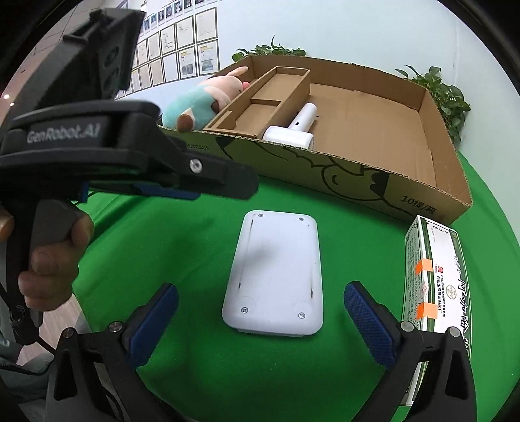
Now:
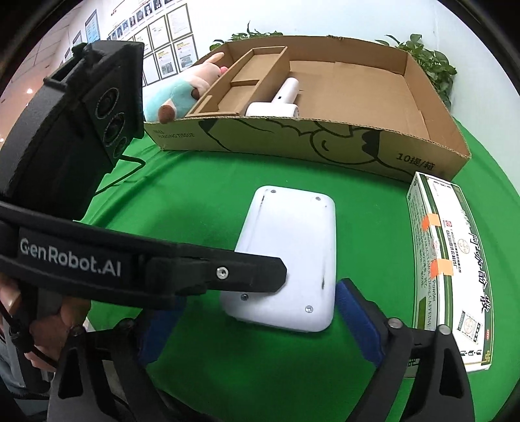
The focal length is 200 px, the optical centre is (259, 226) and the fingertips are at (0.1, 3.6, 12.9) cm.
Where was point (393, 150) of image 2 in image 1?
[398, 192]
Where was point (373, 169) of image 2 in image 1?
[377, 207]
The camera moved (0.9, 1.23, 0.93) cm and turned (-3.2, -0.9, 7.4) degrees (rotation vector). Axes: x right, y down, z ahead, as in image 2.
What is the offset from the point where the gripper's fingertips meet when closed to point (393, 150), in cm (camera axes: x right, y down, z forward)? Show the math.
In image 1: (398, 192)
Lens distortion: too large to triangulate
Depth by eye ≈ 15.7 cm
Right of the camera ≈ 13.4 cm
Down from the camera ≈ -7.6 cm
From the fingertips = (right, down, depth) - fingertips = (13.4, -7.6, 15.7) - (0.1, 3.6, 12.9) = (13.3, -11.2, 2.8) cm
Between the fingers? no
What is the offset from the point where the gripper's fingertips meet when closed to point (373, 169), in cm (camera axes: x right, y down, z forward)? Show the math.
In image 1: (377, 207)
Lens distortion: too large to triangulate
Depth by eye ≈ 18.9 cm
Right of the camera ≈ 12.6 cm
Down from the camera ≈ -6.3 cm
From the fingertips = (right, down, depth) - fingertips = (12.6, -6.3, 18.9) - (0.1, 3.6, 12.9) = (12.5, -9.9, 6.0) cm
Between the fingers? no
